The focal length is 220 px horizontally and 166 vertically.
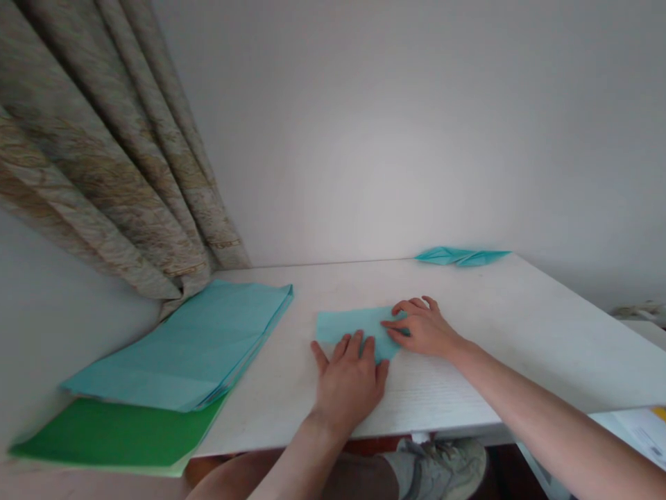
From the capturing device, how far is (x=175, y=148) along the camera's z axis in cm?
39.0

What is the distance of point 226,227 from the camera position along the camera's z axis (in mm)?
555

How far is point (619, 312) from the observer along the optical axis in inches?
32.26

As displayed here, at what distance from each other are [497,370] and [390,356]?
0.509 feet

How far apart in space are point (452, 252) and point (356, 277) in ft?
0.98

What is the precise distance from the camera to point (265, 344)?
1.378 ft

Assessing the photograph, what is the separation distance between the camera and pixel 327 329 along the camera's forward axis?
0.42 metres

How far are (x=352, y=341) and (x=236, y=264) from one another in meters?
0.44

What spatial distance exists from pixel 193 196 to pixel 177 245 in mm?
132

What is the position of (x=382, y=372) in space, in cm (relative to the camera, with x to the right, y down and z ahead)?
(7.6, 24.0, 32.2)

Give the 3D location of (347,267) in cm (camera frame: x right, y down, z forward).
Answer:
(4.6, 6.3, 61.8)

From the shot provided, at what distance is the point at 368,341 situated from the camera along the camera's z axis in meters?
0.38

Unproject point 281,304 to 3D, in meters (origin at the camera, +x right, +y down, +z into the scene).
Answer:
(-0.107, 0.155, 0.498)

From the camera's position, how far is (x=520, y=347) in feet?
1.06

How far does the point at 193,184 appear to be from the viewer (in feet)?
1.48

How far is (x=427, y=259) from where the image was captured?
1.968ft
